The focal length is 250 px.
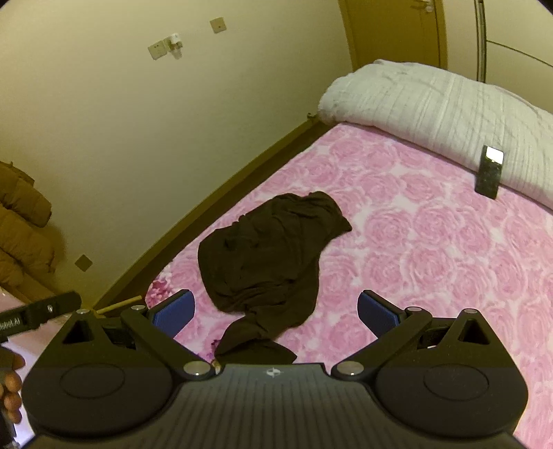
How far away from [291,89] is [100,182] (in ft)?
4.806

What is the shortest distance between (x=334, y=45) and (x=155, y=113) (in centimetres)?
162.5

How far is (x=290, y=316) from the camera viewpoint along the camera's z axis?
475 millimetres

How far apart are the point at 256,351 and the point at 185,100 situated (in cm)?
135.8

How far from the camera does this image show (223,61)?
128.6 centimetres

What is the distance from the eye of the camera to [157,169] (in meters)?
1.363

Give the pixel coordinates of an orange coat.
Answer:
[21,235]

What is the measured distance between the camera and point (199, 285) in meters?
0.587

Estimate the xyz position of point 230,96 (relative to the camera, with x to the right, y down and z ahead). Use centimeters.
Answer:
(-26.0, -84.1, 144.3)

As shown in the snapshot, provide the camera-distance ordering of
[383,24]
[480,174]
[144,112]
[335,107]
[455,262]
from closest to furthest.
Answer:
1. [455,262]
2. [480,174]
3. [335,107]
4. [144,112]
5. [383,24]

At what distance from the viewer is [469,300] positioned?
0.400 m

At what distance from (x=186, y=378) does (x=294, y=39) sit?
6.692ft

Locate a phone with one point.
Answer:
(489, 171)

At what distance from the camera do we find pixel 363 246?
1.843ft

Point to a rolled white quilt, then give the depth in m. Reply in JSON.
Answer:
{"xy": [432, 114], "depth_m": 0.636}

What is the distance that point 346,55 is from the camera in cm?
188.7

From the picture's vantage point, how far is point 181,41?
1051 mm

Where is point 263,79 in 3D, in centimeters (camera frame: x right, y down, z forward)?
(-5.2, -102.6, 153.1)

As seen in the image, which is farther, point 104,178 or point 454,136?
point 104,178

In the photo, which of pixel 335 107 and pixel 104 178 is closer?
pixel 335 107
